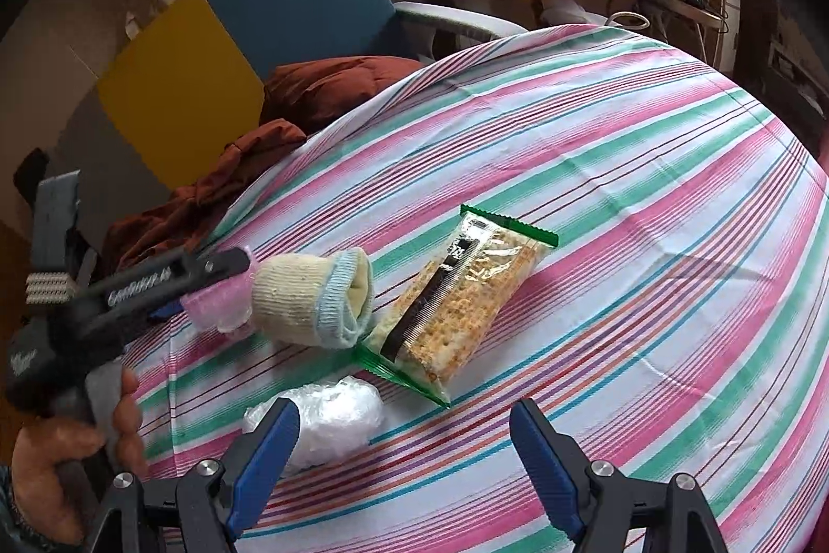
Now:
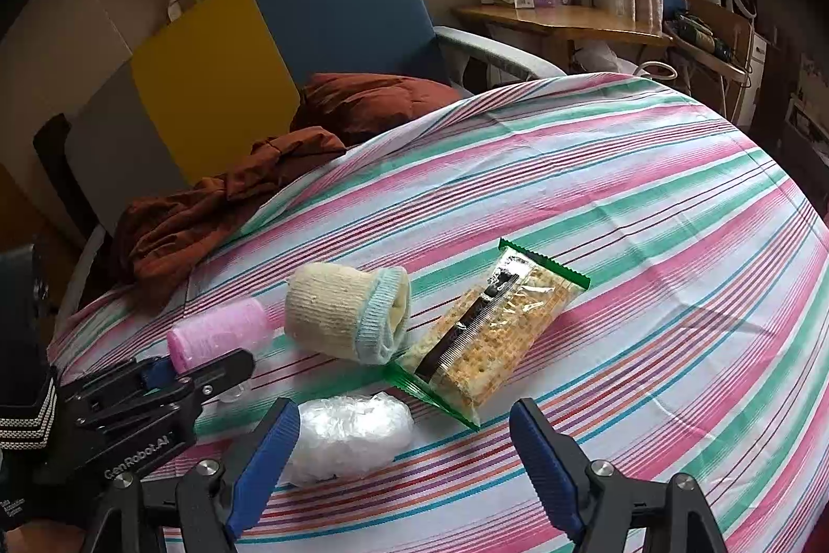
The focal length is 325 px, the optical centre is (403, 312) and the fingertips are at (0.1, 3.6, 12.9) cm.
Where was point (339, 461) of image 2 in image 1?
[312, 449]
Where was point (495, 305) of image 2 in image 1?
[456, 275]
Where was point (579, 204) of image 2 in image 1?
[545, 159]
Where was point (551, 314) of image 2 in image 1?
[517, 277]
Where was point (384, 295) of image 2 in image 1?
[341, 279]
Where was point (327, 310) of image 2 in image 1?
[287, 300]
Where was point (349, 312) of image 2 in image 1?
[307, 299]
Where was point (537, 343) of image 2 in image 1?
[506, 310]
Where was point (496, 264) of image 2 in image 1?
[456, 232]
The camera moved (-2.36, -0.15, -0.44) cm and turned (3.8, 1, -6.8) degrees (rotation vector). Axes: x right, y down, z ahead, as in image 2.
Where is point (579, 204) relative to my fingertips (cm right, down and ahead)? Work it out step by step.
In image 1: (545, 159)
Lens distortion: too large to triangulate
Estimated depth: about 21.1 cm
Right of the camera: about 13.4 cm
Down from the camera: about -8.2 cm
Offset = (right, down, depth) - fingertips = (13.4, -8.2, 21.1) - (0.1, 3.6, 12.9) = (13.3, -11.8, 8.2) cm
Would the fingertips close on that exact spot? no
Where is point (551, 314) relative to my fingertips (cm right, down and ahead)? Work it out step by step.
In image 1: (517, 277)
Lens distortion: too large to triangulate
Estimated depth: about 15.8 cm
Right of the camera: about 7.8 cm
Down from the camera: about 0.1 cm
Offset = (right, down, depth) - fingertips = (7.8, 0.1, 15.8) - (0.1, 3.6, 12.9) = (7.7, -3.5, 2.9) cm
Would the fingertips close on that exact spot? no
